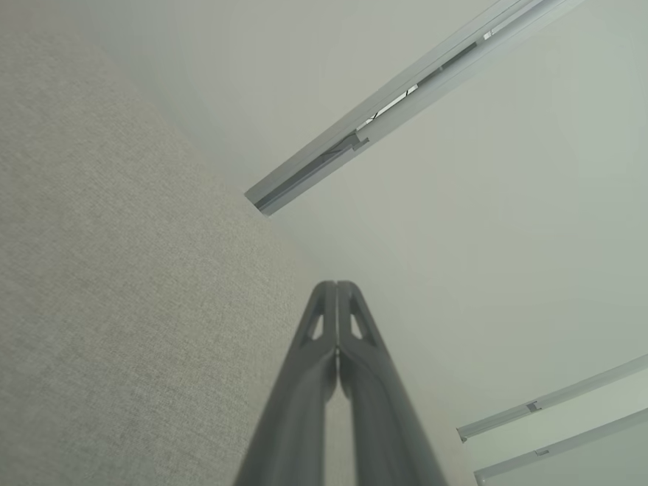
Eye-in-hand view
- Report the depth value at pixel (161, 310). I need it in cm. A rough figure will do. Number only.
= 22
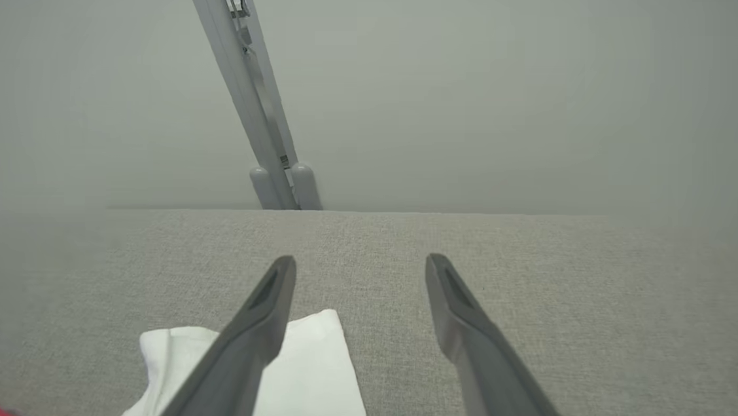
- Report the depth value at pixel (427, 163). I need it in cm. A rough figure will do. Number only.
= 52
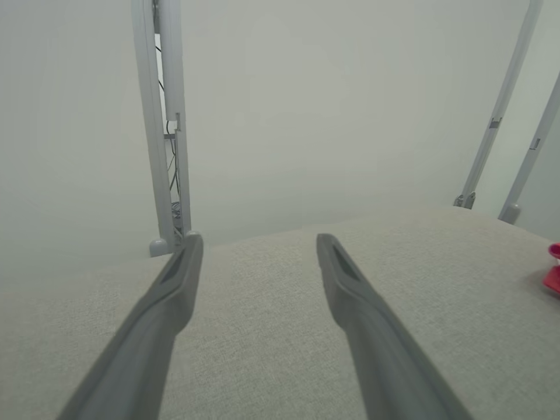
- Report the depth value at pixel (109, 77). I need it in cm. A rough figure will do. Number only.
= 44
